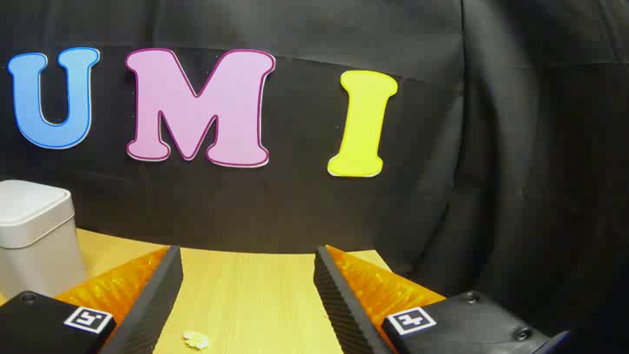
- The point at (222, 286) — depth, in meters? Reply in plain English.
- The camera sees the point at (222, 286) at a depth of 0.608 m.
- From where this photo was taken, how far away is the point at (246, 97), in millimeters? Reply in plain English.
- The point at (246, 97) sits 583 mm from the camera.
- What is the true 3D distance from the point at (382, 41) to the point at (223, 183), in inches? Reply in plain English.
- The straight-line distance between the point at (382, 41) and the point at (223, 183) is 22.6 in.
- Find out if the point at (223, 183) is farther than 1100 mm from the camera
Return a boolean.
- false
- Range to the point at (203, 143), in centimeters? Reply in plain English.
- Along the camera's viewing axis, the point at (203, 143) is 60.0 cm out.
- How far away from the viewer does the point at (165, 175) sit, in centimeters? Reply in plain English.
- The camera is separated from the point at (165, 175) by 61.7 cm.
